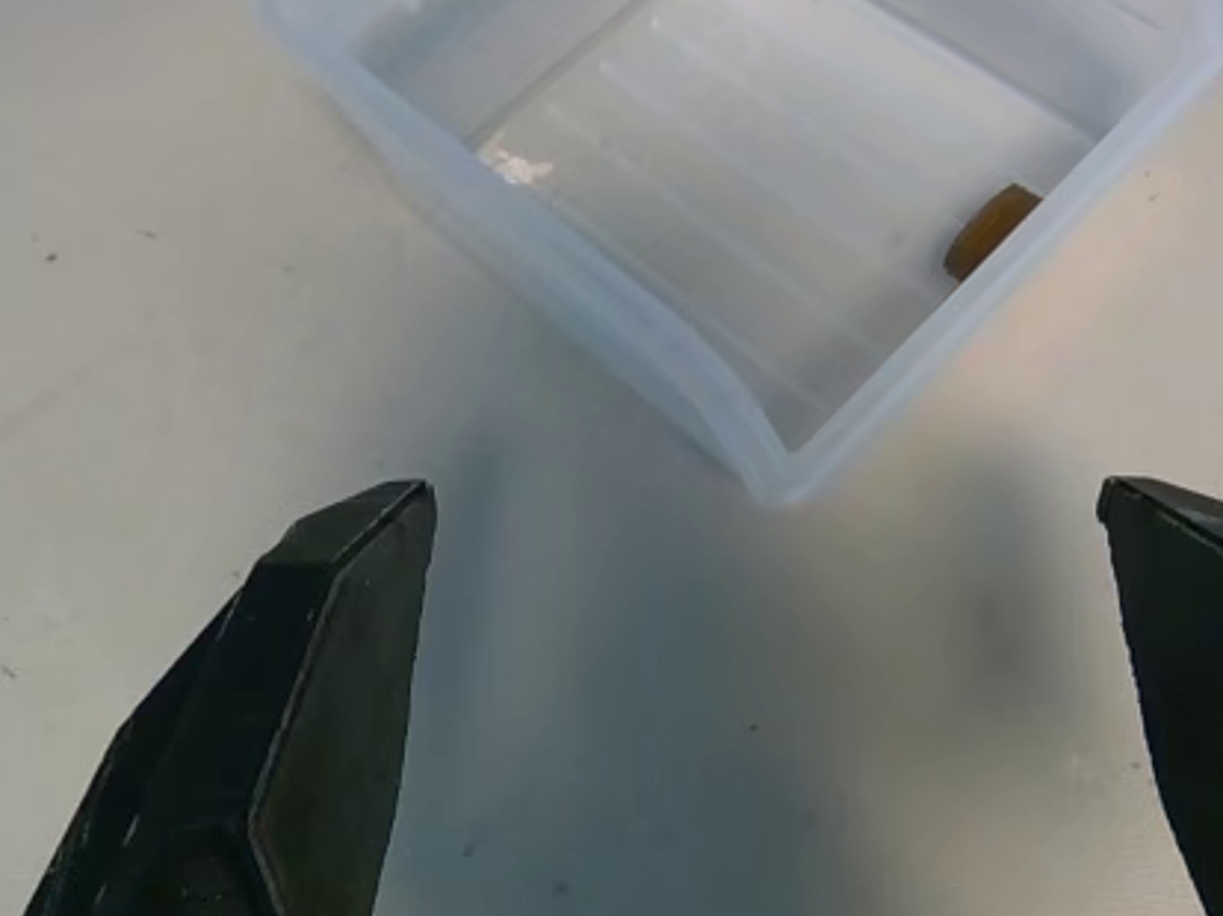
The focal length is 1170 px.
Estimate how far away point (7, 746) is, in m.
0.165
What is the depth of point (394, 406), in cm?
18.0
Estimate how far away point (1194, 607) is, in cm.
10.5
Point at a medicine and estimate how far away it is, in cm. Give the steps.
Pixel: (1011, 205)
Edge pixels: (946, 270), (1026, 190)
Size in pixels = √((1026 - 946)² + (270 - 190)²) = 113 px
Physical size ≈ 1.8 cm
Depth = focal length · physical size / size in pixels = 1170 · 1.8 / 113 = 18.6 cm
